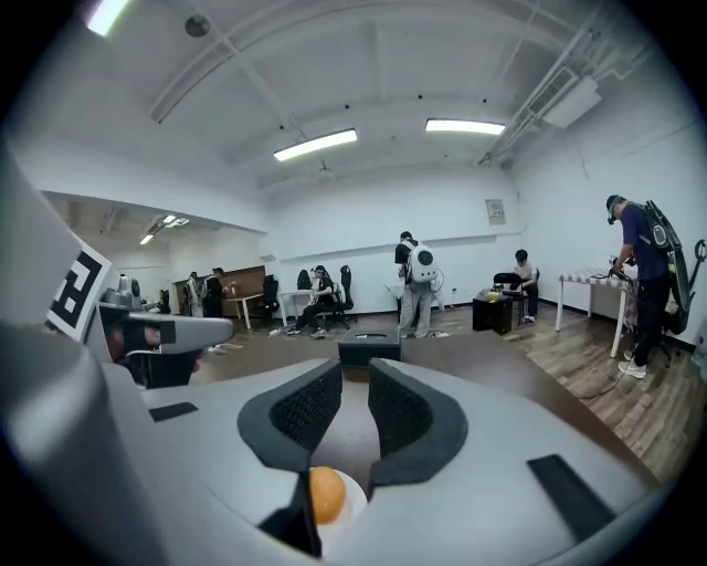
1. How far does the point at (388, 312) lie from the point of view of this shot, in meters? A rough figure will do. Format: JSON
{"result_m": 3.81}
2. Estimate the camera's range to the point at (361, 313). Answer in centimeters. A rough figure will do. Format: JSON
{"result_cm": 395}
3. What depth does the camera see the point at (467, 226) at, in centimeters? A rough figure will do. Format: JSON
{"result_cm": 326}
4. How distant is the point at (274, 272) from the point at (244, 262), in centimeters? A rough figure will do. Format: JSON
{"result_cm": 119}
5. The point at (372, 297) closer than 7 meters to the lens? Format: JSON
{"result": true}
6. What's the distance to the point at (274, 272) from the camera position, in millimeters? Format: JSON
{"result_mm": 4200}
